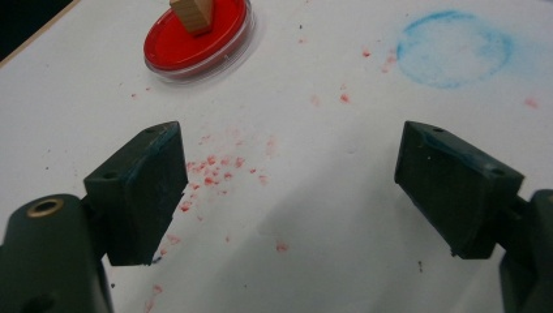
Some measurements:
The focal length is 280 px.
Input: Is the surface at [211, 208] further back in the scene than the surface at [198, 111]?
Output: No.
Input: Is the surface at [294, 288] further back in the scene than the surface at [193, 116]?
Output: No.
Input: Is the surface at [380, 132] further back in the scene than the surface at [269, 56]?
Output: No.
Input: What is the distance between the camera and the surface at [26, 213] in m? Use a full sentence.
Output: The z-distance from the camera to the surface at [26, 213] is 0.063 meters.
Input: Measure the straight-line distance from the surface at [294, 288] to the surface at [193, 116]. Report lengths in m. Use a full sentence.
Output: The real-world distance between the surface at [294, 288] and the surface at [193, 116] is approximately 0.109 meters.
